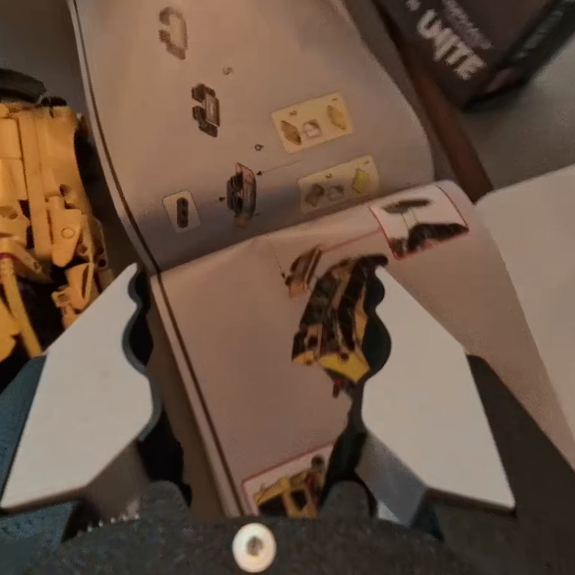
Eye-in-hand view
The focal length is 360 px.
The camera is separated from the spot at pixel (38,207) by 17.4 cm.
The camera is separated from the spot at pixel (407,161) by 23.9 cm.
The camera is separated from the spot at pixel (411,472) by 6.3 cm.
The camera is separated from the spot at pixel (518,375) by 21.1 cm.
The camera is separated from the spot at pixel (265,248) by 21.3 cm.
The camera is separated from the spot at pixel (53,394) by 7.3 cm.
